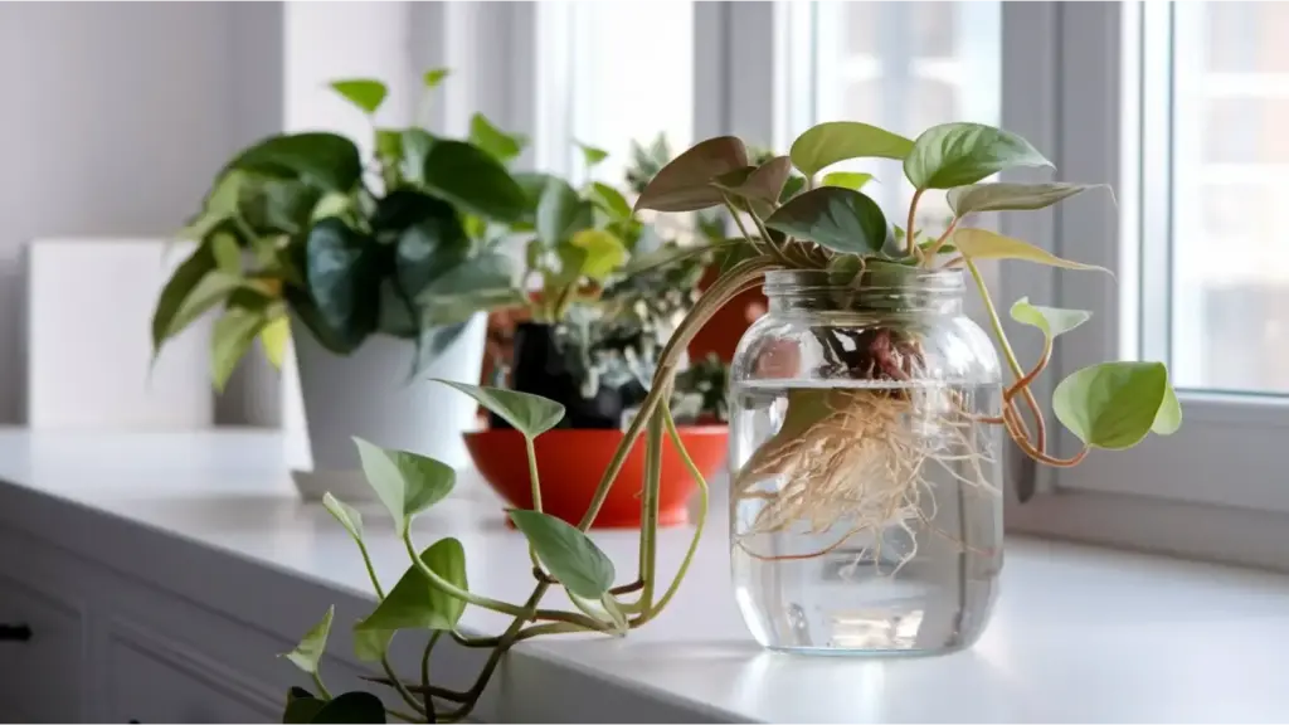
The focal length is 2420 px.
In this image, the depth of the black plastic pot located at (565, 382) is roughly 5.1 ft.
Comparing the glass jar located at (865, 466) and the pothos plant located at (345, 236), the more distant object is the pothos plant.
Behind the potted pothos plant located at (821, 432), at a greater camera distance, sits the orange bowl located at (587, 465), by 1.3 ft.
